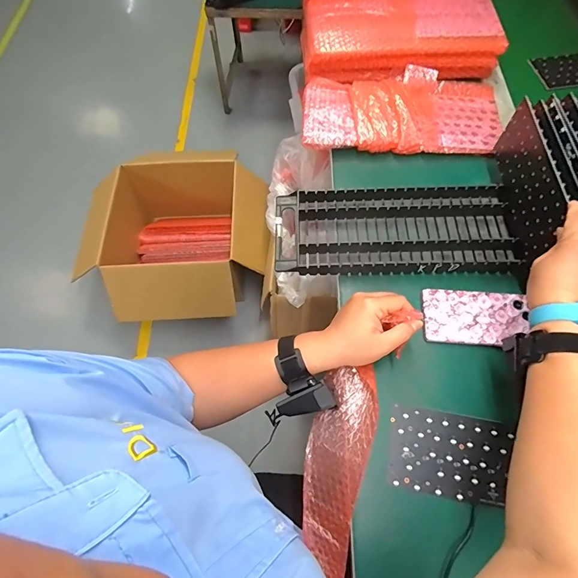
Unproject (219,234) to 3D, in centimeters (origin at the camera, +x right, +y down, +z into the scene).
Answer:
(-26.2, -20.3, 131.4)

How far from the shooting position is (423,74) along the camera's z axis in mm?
655

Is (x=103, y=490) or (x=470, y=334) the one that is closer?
(x=103, y=490)

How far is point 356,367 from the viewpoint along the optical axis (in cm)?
45.2

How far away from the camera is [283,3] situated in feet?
4.500

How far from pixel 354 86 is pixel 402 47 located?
0.354 ft

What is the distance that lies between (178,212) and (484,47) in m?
1.117

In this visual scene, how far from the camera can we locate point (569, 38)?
1.490m

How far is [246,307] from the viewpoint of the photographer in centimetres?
128.9

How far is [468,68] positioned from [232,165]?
758 mm

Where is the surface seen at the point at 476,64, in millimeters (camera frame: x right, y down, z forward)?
(354, -423, 661)

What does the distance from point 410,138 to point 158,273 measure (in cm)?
81.8

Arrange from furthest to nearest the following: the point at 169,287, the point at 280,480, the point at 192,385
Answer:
the point at 169,287
the point at 280,480
the point at 192,385

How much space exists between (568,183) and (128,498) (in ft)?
1.846

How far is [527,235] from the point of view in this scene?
481 millimetres

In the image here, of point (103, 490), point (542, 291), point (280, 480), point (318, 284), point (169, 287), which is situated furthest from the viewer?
point (169, 287)

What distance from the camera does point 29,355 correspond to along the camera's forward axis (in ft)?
0.835

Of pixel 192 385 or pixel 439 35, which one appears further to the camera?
pixel 439 35

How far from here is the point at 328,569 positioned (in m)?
0.417

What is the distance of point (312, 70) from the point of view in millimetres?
657

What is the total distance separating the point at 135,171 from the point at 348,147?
93.1 cm

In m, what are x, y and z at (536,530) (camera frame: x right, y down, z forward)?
(0.183, 0.179, 0.259)

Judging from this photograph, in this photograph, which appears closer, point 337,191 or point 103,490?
point 103,490
